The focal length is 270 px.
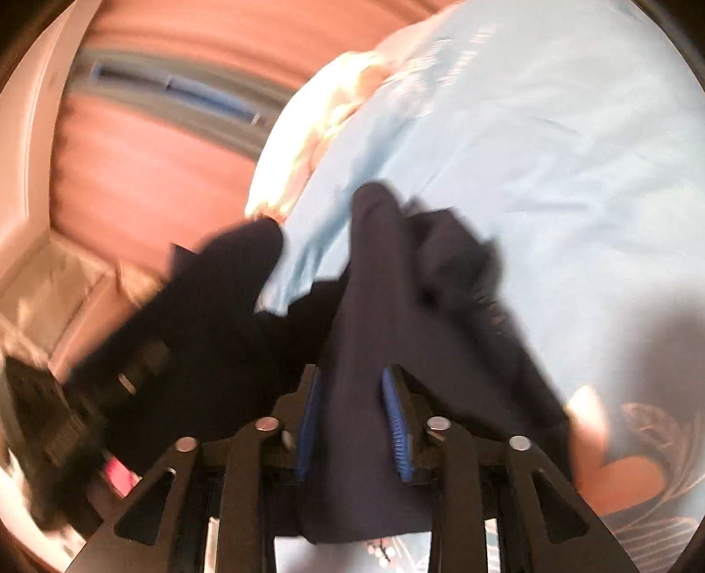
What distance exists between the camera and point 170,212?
3.974 ft

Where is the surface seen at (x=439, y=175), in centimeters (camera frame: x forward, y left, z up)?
(25.2, -8.8, 11.4)

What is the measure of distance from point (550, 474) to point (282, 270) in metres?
0.545

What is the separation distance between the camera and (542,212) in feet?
0.424

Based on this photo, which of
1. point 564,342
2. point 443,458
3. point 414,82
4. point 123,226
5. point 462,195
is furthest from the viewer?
point 123,226

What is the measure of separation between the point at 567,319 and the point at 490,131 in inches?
7.51

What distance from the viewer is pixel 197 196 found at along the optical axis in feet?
3.920

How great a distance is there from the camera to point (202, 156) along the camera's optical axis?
1.070 metres

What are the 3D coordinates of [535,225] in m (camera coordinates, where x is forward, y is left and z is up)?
(0.132, -0.108, 0.038)

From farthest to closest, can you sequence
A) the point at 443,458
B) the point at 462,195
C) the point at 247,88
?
the point at 247,88 → the point at 462,195 → the point at 443,458

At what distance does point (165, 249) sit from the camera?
4.387ft

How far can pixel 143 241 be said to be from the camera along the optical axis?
4.173 feet

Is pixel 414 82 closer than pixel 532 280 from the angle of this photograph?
No

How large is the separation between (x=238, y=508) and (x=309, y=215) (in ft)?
1.570

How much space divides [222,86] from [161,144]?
423mm

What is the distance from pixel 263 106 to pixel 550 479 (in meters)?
1.339

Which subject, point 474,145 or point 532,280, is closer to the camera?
point 532,280

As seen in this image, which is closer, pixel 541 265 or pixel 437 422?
pixel 437 422

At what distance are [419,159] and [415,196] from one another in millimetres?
68

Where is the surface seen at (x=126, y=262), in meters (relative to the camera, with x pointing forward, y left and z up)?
(1.315, 1.468, 0.182)

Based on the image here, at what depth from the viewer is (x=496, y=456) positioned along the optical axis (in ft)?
0.199

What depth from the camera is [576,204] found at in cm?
10.8

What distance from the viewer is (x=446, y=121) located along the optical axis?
10.94 inches
